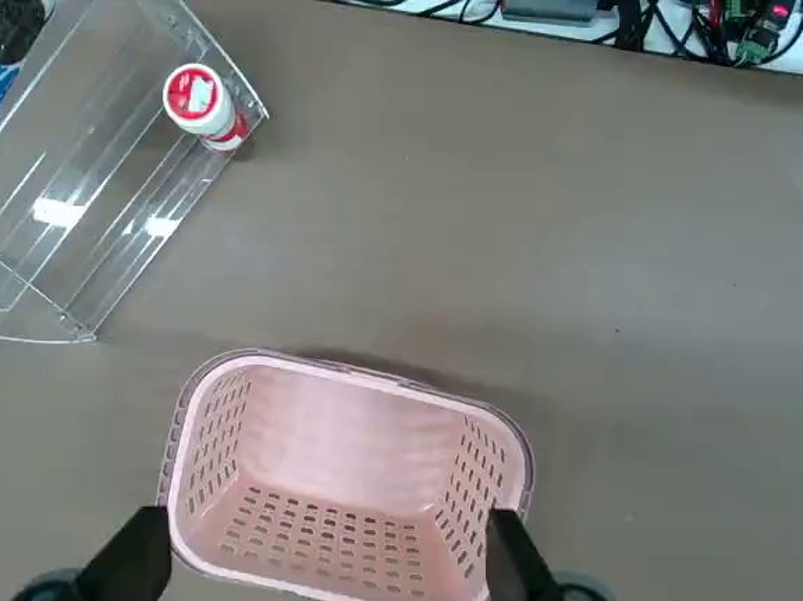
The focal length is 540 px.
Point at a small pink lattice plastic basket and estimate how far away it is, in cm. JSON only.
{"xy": [324, 480], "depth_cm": 61.2}
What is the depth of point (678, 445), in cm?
61.8
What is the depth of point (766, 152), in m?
0.59
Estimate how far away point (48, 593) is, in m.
0.10
